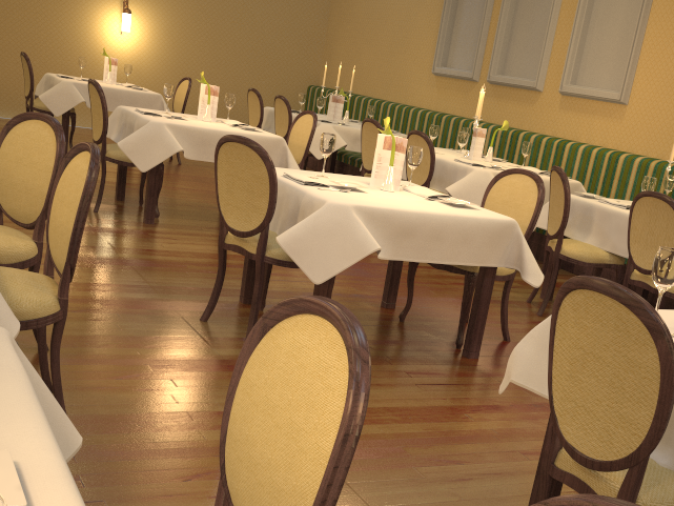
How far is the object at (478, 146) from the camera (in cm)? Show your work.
Endpoints: (480, 127), (475, 160)
Physical size: about 30.0 cm
Size in pixels = sqrt((480 - 475)^2 + (160 - 127)^2) = 33 px
Focal length: about 930 px
Distance = focal length * physical size / size in pixels = 930 * 30.0 / 33 = 845.5 cm
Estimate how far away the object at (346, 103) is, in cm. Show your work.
Endpoints: (347, 92), (344, 120)
Physical size: about 32.5 cm
Size in pixels = sqrt((347 - 344)^2 + (120 - 92)^2) = 28 px
Distance = focal length * physical size / size in pixels = 930 * 32.5 / 28 = 1079.5 cm
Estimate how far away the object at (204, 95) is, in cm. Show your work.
Endpoints: (203, 71), (200, 119)
Physical size: about 37.7 cm
Size in pixels = sqrt((203 - 200)^2 + (119 - 71)^2) = 48 px
Distance = focal length * physical size / size in pixels = 930 * 37.7 / 48 = 730.4 cm
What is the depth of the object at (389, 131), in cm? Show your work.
Endpoints: (389, 118), (386, 190)
Physical size: about 37.4 cm
Size in pixels = sqrt((389 - 386)^2 + (190 - 118)^2) = 72 px
Distance = focal length * physical size / size in pixels = 930 * 37.4 / 72 = 483.1 cm
